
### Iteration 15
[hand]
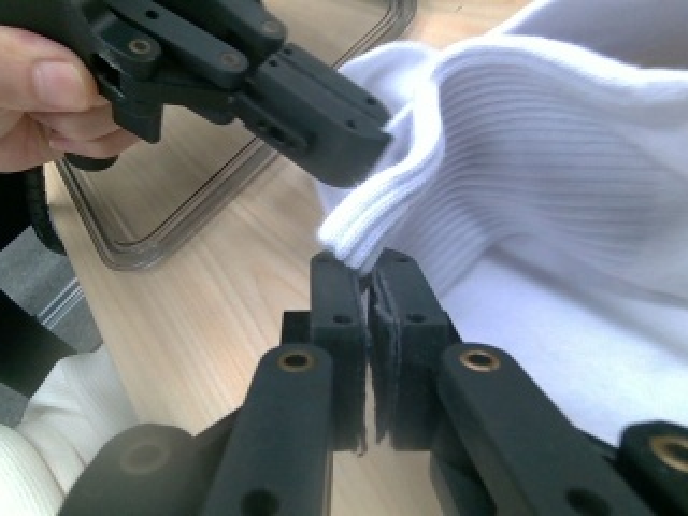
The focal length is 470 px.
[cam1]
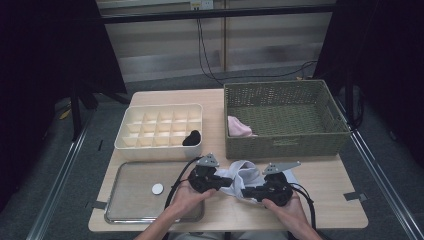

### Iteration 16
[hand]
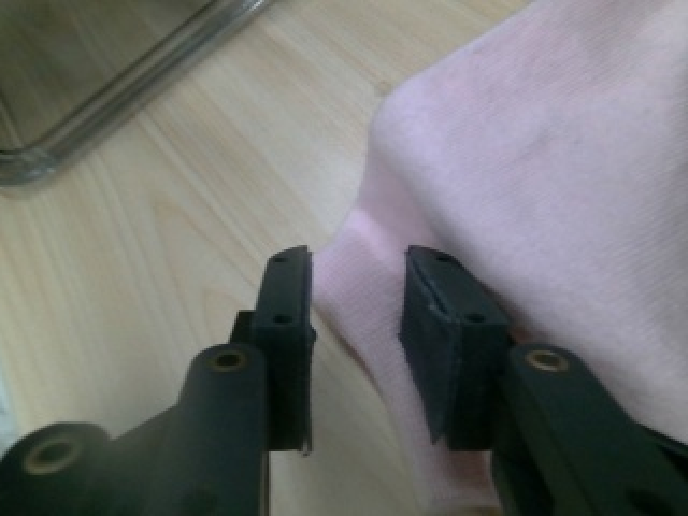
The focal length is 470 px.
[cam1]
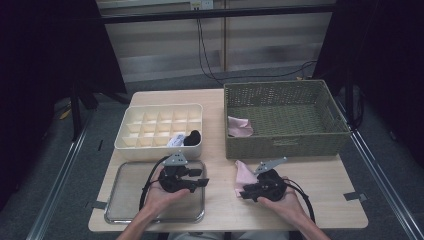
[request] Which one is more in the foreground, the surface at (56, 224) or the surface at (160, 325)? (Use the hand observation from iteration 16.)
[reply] The surface at (160, 325).
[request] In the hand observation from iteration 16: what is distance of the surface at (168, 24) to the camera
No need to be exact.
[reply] ~19 centimetres.
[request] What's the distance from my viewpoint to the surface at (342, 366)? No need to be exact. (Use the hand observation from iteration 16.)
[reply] ~12 centimetres.
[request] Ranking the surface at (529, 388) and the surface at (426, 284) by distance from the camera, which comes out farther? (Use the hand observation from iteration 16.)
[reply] The surface at (426, 284).
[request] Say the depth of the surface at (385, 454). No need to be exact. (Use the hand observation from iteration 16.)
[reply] ~11 centimetres.
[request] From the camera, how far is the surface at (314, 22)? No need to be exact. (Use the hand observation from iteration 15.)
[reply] ~26 centimetres.
